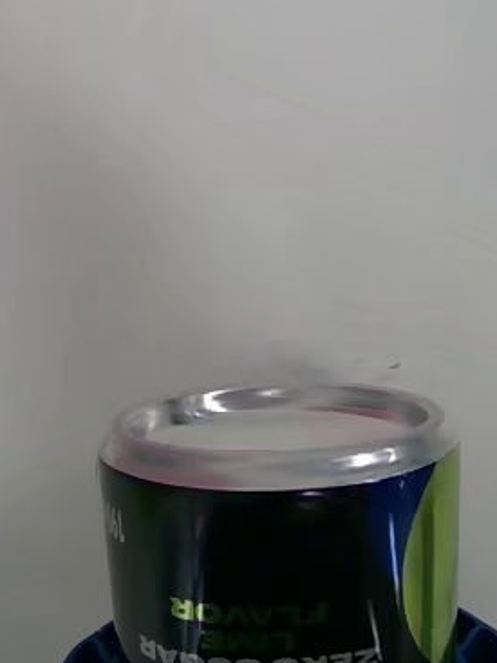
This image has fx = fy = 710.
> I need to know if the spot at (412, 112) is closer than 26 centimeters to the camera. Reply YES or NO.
YES
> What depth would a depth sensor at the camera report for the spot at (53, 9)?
~20 centimeters
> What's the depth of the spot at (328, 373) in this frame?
~17 centimeters
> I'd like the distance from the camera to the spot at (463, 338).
~17 centimeters
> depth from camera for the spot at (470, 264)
~18 centimeters
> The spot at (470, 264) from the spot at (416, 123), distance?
~4 centimeters
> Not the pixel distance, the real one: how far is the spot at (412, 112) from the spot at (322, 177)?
~3 centimeters
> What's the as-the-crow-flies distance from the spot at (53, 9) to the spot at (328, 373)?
~12 centimeters
